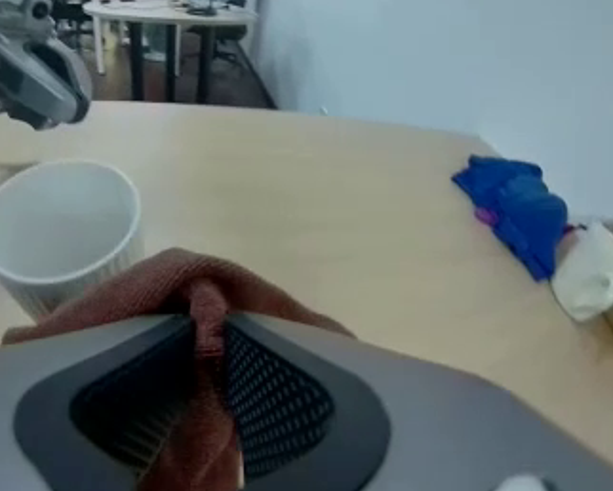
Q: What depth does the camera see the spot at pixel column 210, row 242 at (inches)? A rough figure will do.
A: It's about 10 inches away.
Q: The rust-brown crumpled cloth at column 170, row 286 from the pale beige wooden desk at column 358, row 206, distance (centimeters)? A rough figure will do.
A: Approximately 28 centimeters.
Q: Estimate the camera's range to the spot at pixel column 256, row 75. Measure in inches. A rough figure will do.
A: The camera is 97 inches from the spot at pixel column 256, row 75.
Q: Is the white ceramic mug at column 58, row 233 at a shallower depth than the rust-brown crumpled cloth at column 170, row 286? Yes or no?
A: No.
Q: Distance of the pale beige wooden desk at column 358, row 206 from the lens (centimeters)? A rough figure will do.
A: The depth is 35 centimeters.
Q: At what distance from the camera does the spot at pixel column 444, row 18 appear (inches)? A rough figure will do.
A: 27 inches.
